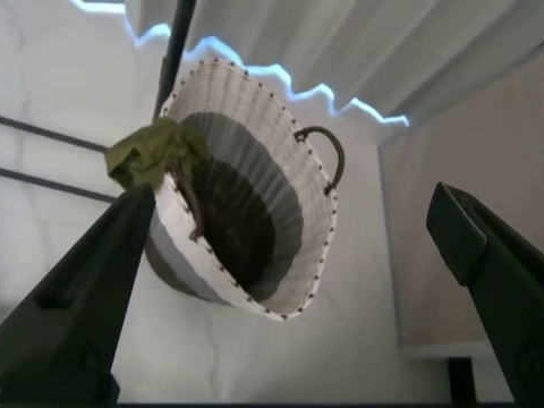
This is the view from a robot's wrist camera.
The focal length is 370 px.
### Along the viewing direction, how far away is point (40,203)? I need it in inches. Round it.
37in.

### Distance of point (390,60) from the lens? I need it in inches. Round it.
50in.

### Along the optical axis, what's the offset from point (209,81) to point (243,349)? I need it in inches. Round it.
8in.

### What's the distance from my viewpoint to point (45,50)? I need it in inches. Round it.
43in.

### How far back from the lens is point (64,203)? I need it in inches. Round it.
38in.

### Is the gap between the camera and point (313,256) smaller than 20in? Write 1 for yes and 0 for no.
0

### Distance between point (209,81) and point (64,203) please
I need it in inches. Round it.
20in.

